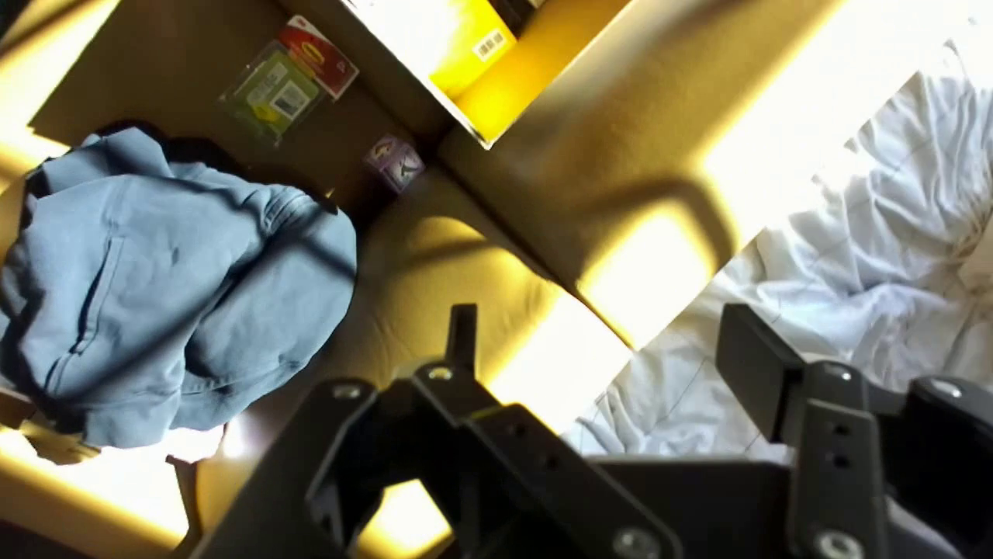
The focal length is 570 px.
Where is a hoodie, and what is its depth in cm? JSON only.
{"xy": [171, 287], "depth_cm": 68.5}
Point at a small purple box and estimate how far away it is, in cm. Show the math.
Position in the image: (393, 161)
Edge pixels: (377, 142), (413, 179)
Apparent span = sqrt((413 - 377)^2 + (179 - 142)^2) = 52 px
Real span: about 8.2 cm
Distance = focal length * real span / apparent span = 570 * 8.2 / 52 = 89.9 cm
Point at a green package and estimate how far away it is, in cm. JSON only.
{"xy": [275, 96], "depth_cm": 81.5}
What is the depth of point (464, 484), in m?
0.093
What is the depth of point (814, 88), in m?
0.631
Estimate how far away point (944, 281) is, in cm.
95.5
